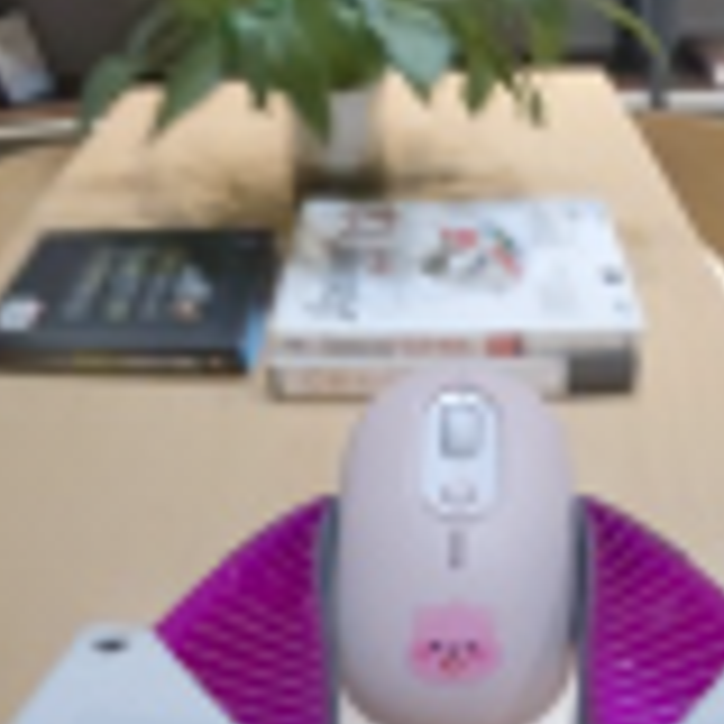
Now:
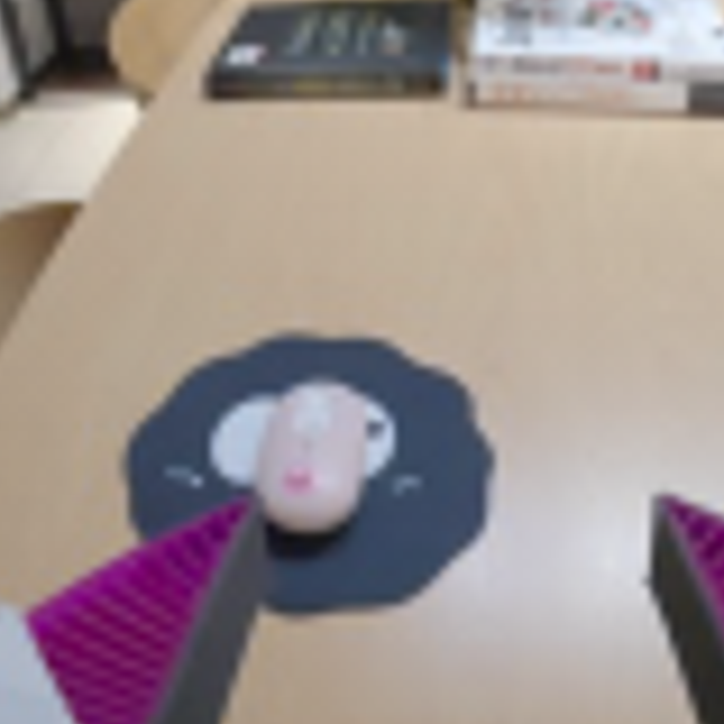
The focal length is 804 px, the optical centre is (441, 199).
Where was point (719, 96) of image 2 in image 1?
[607, 369]
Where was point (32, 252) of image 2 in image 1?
out of view
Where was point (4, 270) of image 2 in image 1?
out of view
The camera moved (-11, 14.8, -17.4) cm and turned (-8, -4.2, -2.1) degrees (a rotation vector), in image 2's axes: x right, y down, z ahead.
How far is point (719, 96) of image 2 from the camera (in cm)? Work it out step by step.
In image 1: (607, 369)
Lens distortion: too large to triangulate
Depth ~ 73.8 cm
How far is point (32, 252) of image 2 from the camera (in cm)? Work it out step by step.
In image 1: out of view, so can't triangulate
Depth ~ 70.6 cm
